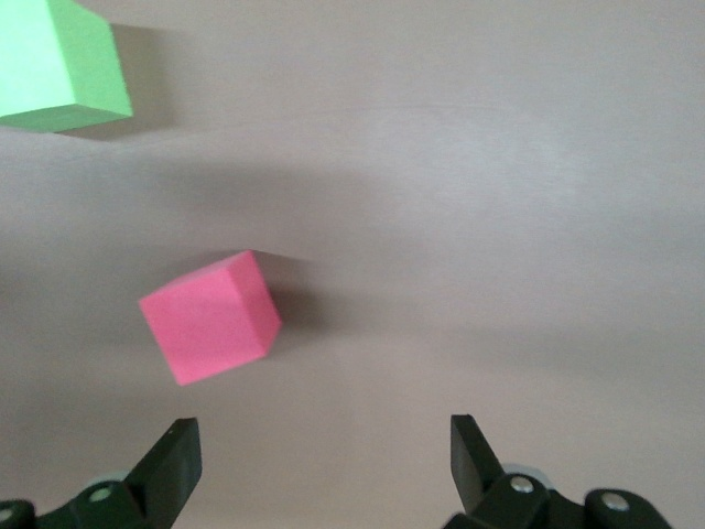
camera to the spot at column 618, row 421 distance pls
33.6cm.
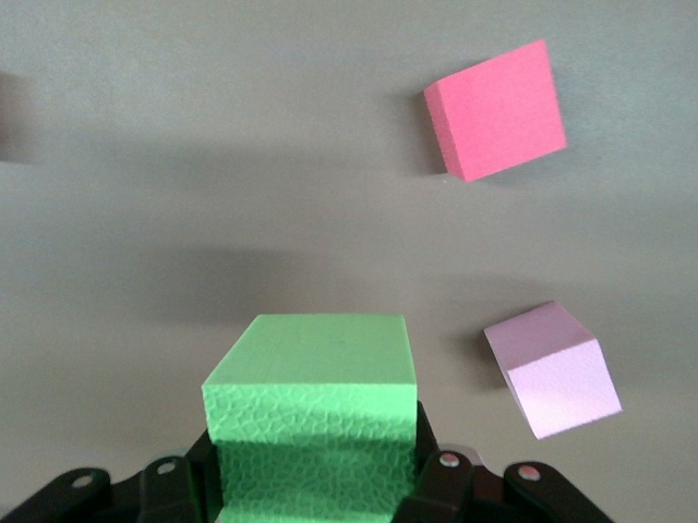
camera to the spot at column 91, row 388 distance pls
37.7cm.
